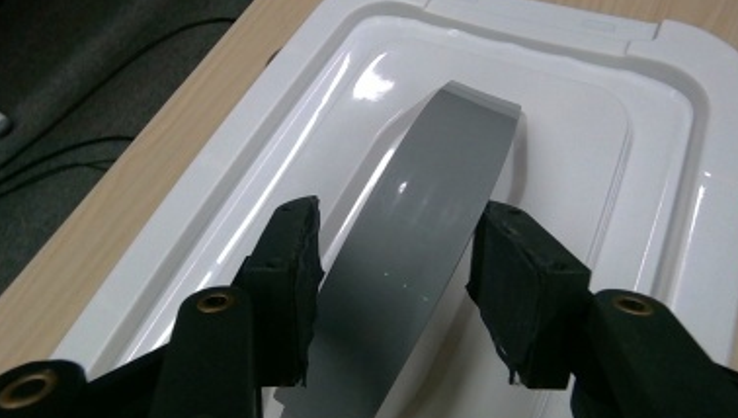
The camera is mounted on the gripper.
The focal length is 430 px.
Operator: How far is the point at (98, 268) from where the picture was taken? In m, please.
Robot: It's 0.295 m away.
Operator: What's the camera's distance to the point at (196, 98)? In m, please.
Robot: It's about 0.356 m away.
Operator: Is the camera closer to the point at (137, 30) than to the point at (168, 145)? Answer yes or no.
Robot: no
